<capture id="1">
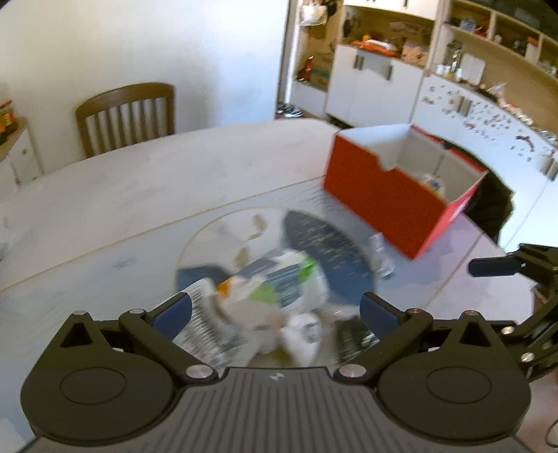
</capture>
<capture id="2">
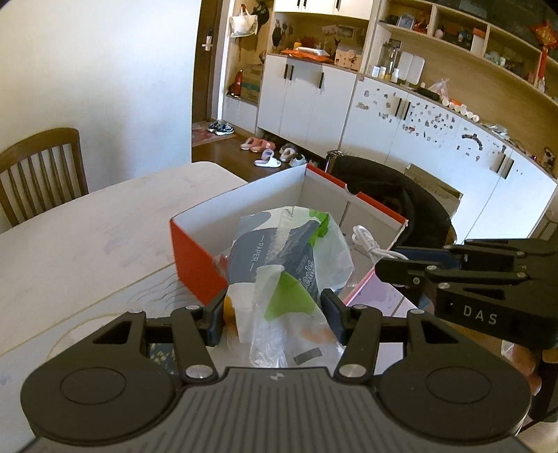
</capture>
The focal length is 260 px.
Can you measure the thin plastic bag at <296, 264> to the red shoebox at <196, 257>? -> 19.6 cm
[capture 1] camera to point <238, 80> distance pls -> 115.0 cm
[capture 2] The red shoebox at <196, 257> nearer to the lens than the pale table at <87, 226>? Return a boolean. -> true
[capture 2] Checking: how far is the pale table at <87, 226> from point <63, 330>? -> 22.0 cm
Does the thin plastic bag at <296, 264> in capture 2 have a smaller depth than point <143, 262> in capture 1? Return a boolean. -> true
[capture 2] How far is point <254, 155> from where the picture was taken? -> 246.4 cm
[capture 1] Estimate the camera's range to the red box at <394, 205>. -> 34.3 cm
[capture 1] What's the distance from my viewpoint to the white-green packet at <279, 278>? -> 24.6 cm
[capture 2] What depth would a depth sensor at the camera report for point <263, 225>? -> 14.7 cm
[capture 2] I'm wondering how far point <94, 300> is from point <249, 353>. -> 32.9 cm
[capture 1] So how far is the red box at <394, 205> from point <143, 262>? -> 34.6 cm
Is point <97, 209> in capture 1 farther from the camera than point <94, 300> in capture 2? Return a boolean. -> true
